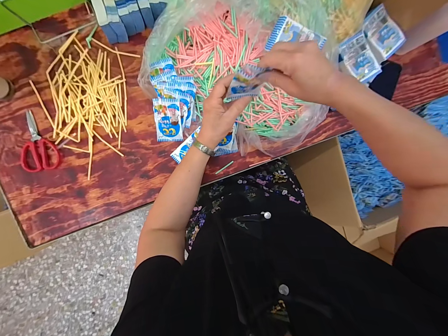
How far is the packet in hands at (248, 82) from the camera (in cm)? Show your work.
Edges: (253, 64), (232, 100)
Actual size ≈ 7.2 cm
Apparent size = √((253 − 232)² + (100 − 64)²) = 42 px
Focal length ≈ 190 px
Distance = focal length × actual size / apparent size = 190 × 7.2 / 42 = 32.6 cm
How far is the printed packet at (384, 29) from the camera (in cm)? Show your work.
Edges: (368, 13), (395, 52)
Actual size ≈ 11.0 cm
Apparent size = √((395 − 368)² + (52 − 13)²) = 47 px
Distance = focal length × actual size / apparent size = 190 × 11.0 / 47 = 44.5 cm
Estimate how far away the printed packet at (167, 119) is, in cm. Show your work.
Edges: (165, 98), (171, 141)
Actual size ≈ 10.8 cm
Apparent size = √((171 − 165)² + (141 − 98)²) = 43 px
Distance = focal length × actual size / apparent size = 190 × 10.8 / 43 = 47.7 cm
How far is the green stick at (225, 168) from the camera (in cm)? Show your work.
Edges: (215, 174), (233, 161)
Actual size ≈ 6.2 cm
Apparent size = √((233 − 215)² + (174 − 161)²) = 22 px
Distance = focal length × actual size / apparent size = 190 × 6.2 / 22 = 53.5 cm
